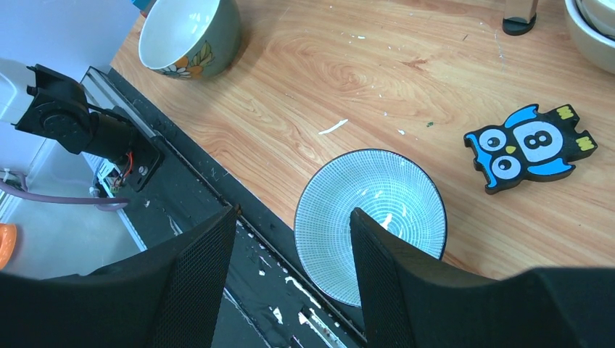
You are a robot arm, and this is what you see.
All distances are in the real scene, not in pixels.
The distance separating the point at (x=247, y=221) and the point at (x=386, y=256) is roughly 28.5 cm.
The point at (x=247, y=221) lies at roughly 35.5 cm from the camera.
Measured point to point, the point at (x=249, y=60) and the point at (x=303, y=282) are 29.5 cm apart.
The distance from the camera to the point at (x=249, y=60) is 42.3 cm.
Between the point at (x=303, y=282) and the point at (x=130, y=18), the more distant from the lens is the point at (x=130, y=18).
